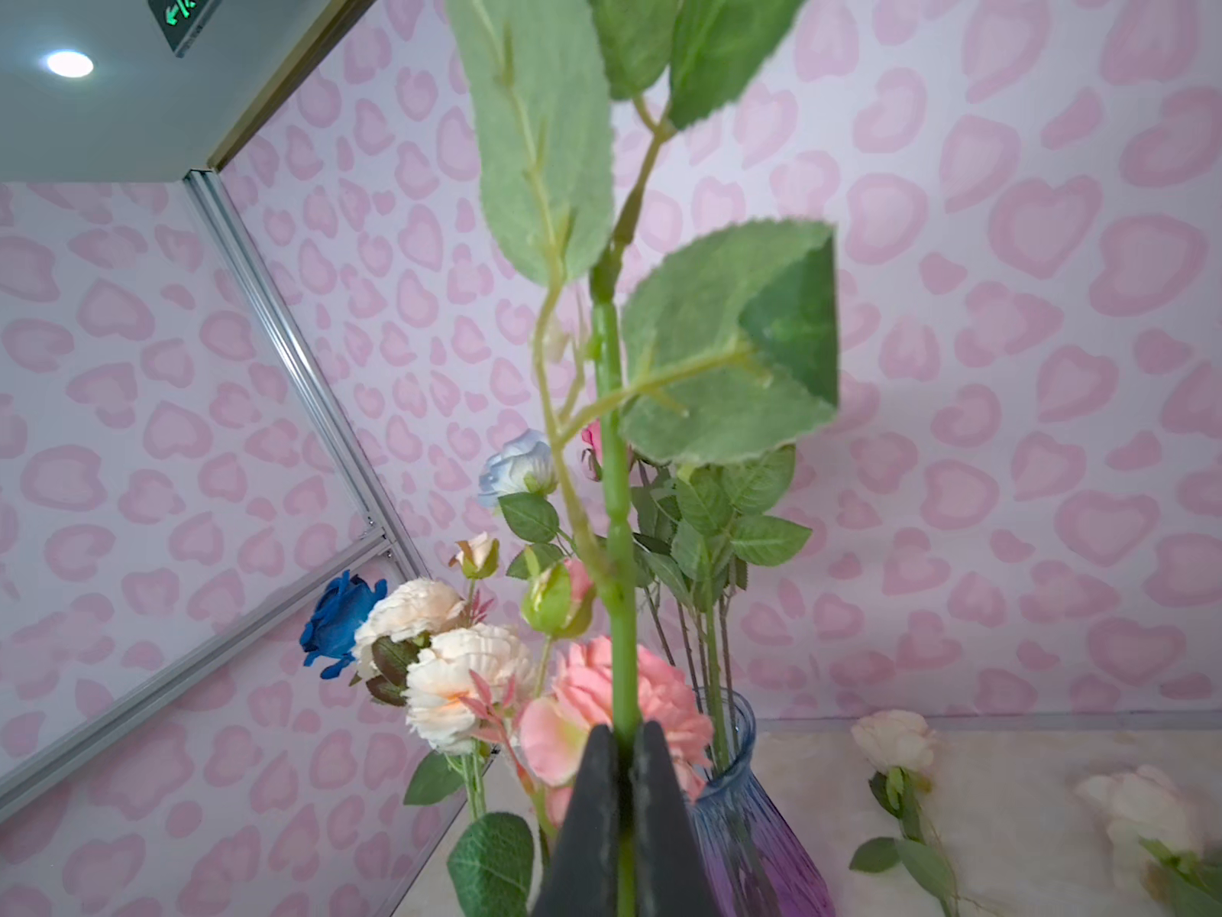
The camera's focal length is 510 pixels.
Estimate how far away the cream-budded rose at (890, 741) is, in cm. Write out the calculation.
True size ≈ 7.3 cm
Edge pixels: (857, 743), (932, 740)
Size in the image = sqrt((932 - 857)^2 + (743 - 740)^2) = 75 px
Depth = focal length * true size / size in the image = 510 * 7.3 / 75 = 49.6 cm
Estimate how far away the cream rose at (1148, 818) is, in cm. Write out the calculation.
True size ≈ 6.5 cm
Edge pixels: (1108, 836), (1187, 802)
Size in the image = sqrt((1187 - 1108)^2 + (836 - 802)^2) = 86 px
Depth = focal length * true size / size in the image = 510 * 6.5 / 86 = 38.5 cm
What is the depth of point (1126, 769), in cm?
46.5
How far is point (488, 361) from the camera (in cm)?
69.1
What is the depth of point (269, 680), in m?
0.69
